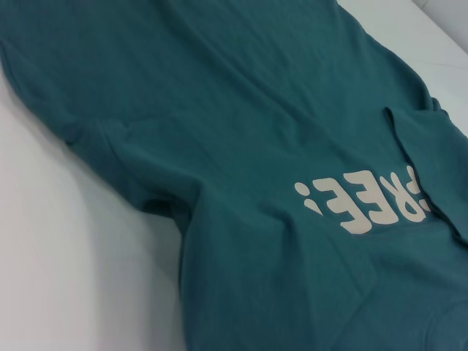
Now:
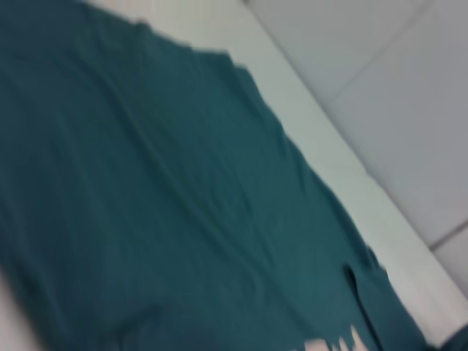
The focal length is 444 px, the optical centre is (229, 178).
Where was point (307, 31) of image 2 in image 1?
out of view
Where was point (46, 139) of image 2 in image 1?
[131, 65]
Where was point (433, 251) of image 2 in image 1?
out of view
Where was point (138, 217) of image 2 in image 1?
[232, 132]
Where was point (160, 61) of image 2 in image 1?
out of view
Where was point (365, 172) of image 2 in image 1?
out of view
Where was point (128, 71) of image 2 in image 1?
out of view
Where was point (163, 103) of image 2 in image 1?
[242, 20]
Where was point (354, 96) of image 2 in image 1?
out of view
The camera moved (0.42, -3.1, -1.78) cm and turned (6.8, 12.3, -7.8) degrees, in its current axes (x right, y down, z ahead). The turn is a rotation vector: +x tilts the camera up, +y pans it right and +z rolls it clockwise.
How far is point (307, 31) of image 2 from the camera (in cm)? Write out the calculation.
Match in image 1: out of view, so can't triangulate
Estimated depth ≈ 109.6 cm
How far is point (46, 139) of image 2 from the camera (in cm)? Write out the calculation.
Match in image 1: (131, 65)
Lens distortion: small
Corrected for the turn = (131, 65) rotated by (-6.8, -12.3, 7.8) degrees = (43, 95)
Parallax in y = 95 − 139 = -44 px
Pixels from centre = 95 − 178 = -83 px
Depth = (focal length × move down − pixels from centre × move ahead) / parallax = (444 × (-3.1) − (-83) × (-1.78)) / (-44) = (-1376.4 − 147.74) / (-44) = -1524.14 / (-44) = 34.6 cm
